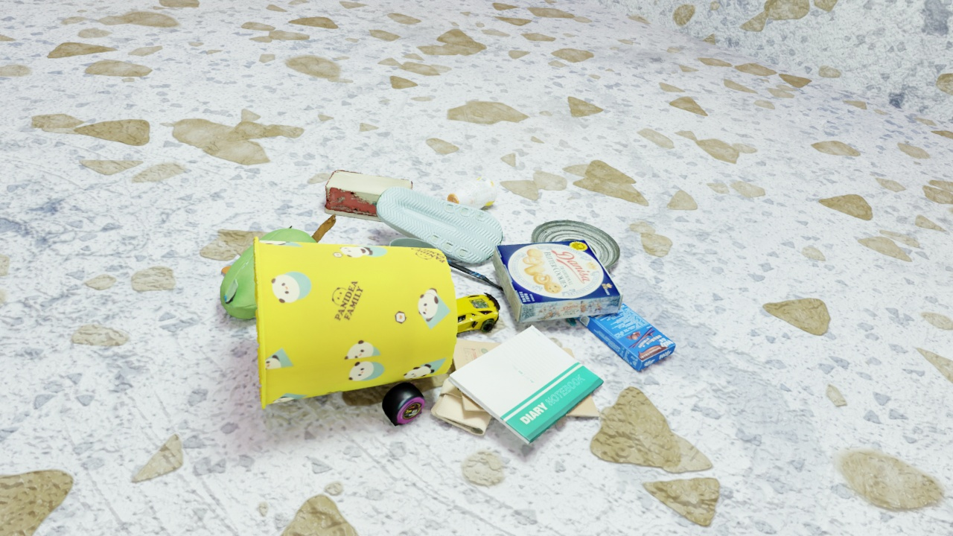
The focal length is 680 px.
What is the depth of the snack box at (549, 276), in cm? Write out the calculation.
Edge pixels: (500, 285), (609, 274)
Physical size ≈ 19.3 cm
Apparent size = sqrt((609 - 500)^2 + (285 - 274)^2) = 110 px
Depth = focal length * physical size / apparent size = 680 * 19.3 / 110 = 119.3 cm
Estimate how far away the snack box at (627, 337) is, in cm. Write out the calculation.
Edge pixels: (582, 317), (643, 369)
Physical size ≈ 13.5 cm
Apparent size = sqrt((643 - 582)^2 + (369 - 317)^2) = 80 px
Depth = focal length * physical size / apparent size = 680 * 13.5 / 80 = 114.8 cm
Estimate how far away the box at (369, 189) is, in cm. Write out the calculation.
Edge pixels: (330, 175), (411, 188)
Physical size ≈ 16.6 cm
Apparent size = sqrt((411 - 330)^2 + (188 - 175)^2) = 82 px
Depth = focal length * physical size / apparent size = 680 * 16.6 / 82 = 137.7 cm
